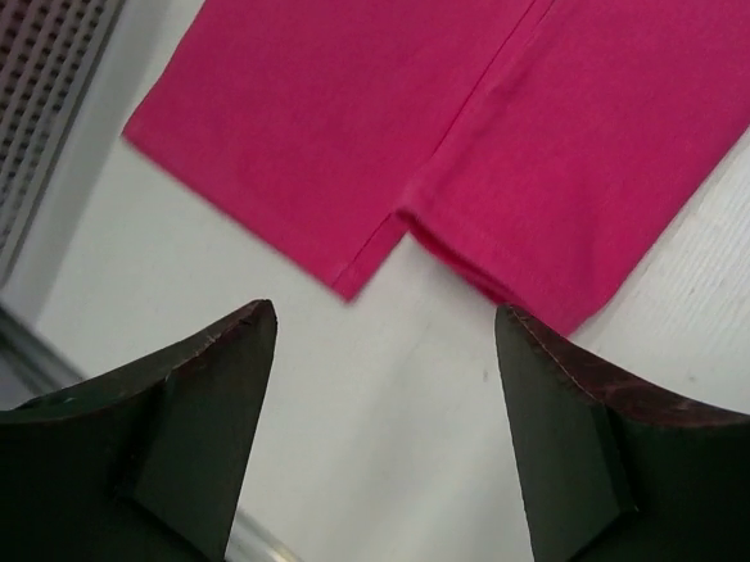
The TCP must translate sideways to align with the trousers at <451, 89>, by 3.3 cm right.
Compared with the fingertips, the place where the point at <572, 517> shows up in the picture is lower.
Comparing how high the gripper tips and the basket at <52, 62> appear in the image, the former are lower.
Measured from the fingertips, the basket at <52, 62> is 31.3 cm away.
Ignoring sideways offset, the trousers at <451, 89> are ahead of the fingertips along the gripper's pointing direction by 18.3 cm.
